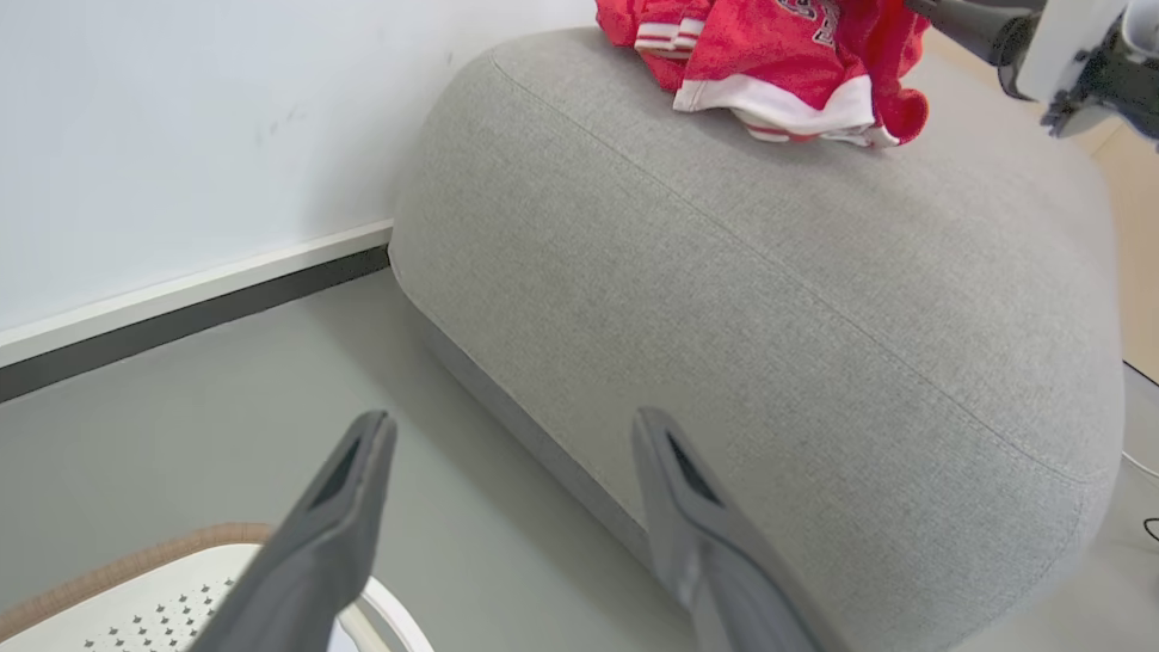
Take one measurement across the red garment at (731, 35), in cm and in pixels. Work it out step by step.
True span ≈ 20.2 cm
Opposite edges: (609, 35), (919, 35)
Span in the image = 919 - 609 = 310 px
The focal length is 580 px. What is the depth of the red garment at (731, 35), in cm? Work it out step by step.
Depth = focal length × true span / span in the image = 580 × 20.2 / 310 = 37.8 cm
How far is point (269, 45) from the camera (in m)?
0.456
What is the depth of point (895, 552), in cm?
34.1
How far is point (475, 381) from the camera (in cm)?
56.3
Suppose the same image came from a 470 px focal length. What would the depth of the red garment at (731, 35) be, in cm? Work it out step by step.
Depth = focal length × true span / span in the image = 470 × 20.2 / 310 = 30.6 cm
